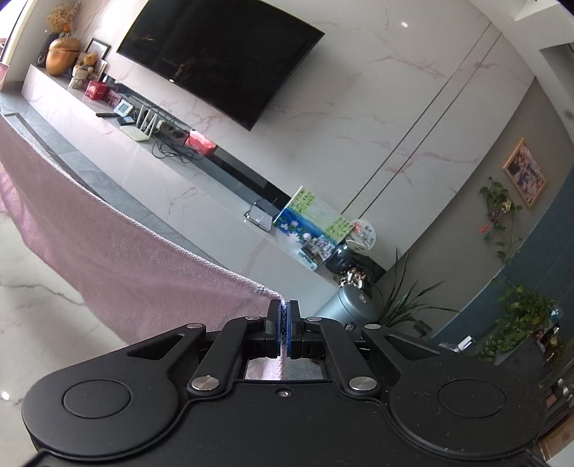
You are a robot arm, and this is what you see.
For this image, determine the depth of point x=470, y=211. A rough figure will do. Reply in plain English.
Answer:
Looks like 140 centimetres.
Tell me the distance between the camera and point x=142, y=207. A rough figure will do. Reply in plain English.
Answer:
Point x=142, y=207 sits about 138 centimetres away.
How far is point x=342, y=23 from where the picture was taken? A rough figure will do. Reply in plain English.
Answer:
It's about 110 centimetres away.
I need to know: is point x=435, y=235 over 400 centimetres from the camera?
Answer:
No.
Depth to point x=160, y=87, please. A rough figure will do. Reply in plain English.
Answer:
Close to 134 centimetres.
distance camera point x=431, y=426
A rough figure will do. Reply in plain English.
Answer:
Somewhere near 4 centimetres.
What's the spatial distance between point x=422, y=454 and point x=160, y=87? A rough figure will do. Reply in plain English.
Answer:
approx 184 centimetres
what depth is point x=422, y=454 at
A rough figure will do. Reply in plain English.
Answer:
3 centimetres.
